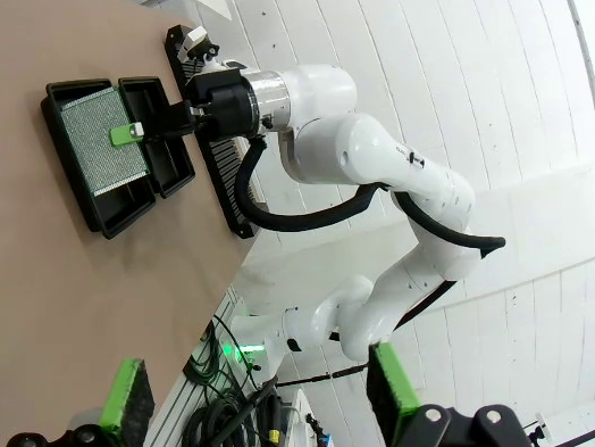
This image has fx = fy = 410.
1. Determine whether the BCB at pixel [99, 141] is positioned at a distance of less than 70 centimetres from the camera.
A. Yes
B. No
A.
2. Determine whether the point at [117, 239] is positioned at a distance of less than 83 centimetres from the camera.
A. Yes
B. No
A.
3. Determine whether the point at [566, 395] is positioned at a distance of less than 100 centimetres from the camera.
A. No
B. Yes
A.
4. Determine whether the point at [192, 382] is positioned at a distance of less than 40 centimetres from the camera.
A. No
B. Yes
A.
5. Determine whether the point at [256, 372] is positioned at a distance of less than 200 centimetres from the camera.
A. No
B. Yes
B.
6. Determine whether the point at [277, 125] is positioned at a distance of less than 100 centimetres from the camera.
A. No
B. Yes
B.
